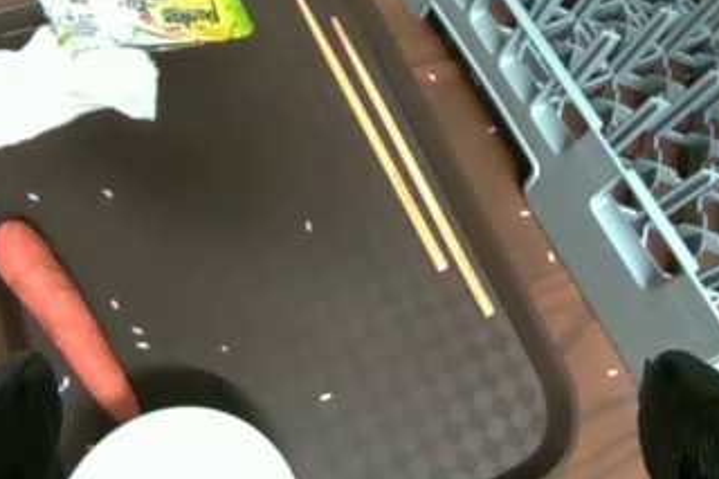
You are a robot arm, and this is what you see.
the carrot forward offset from the gripper tips along the gripper's pointing direction = 26 cm.
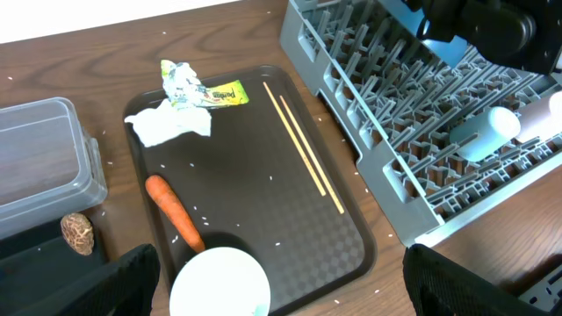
the carrot forward offset from the gripper tips along the gripper's pointing direction = 27 cm.
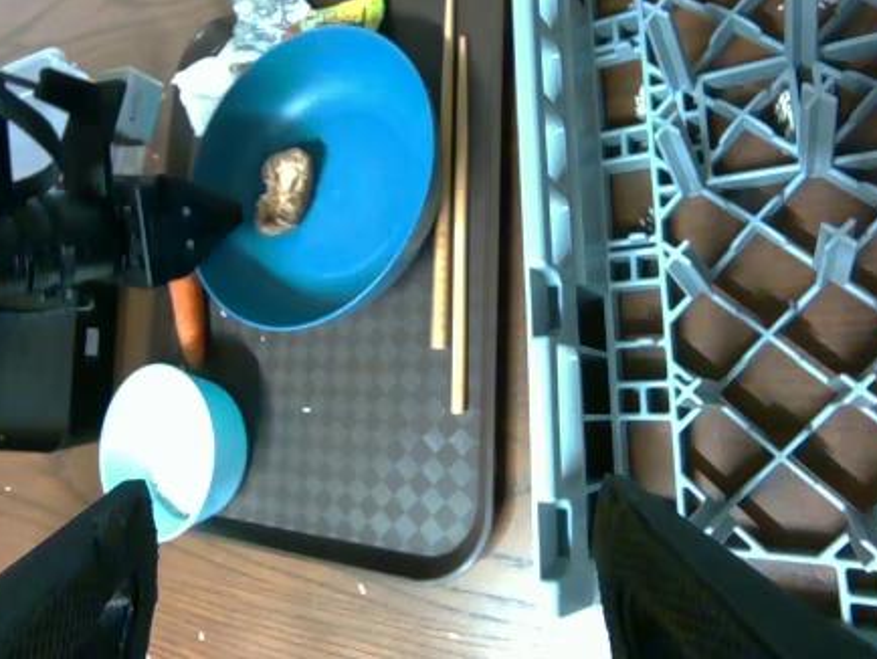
the carrot forward offset from the gripper tips along the gripper's pointing direction = 37 cm.
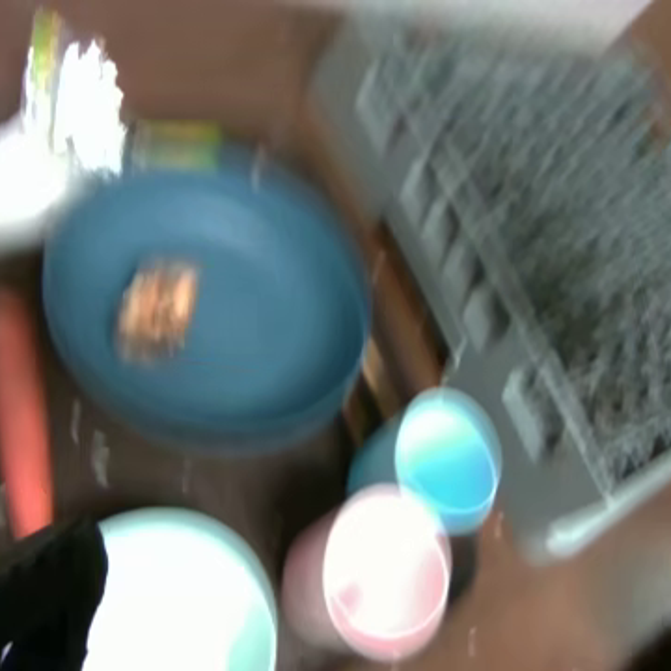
the carrot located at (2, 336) forward offset from the gripper tips along the gripper's pointing direction = 22 cm.
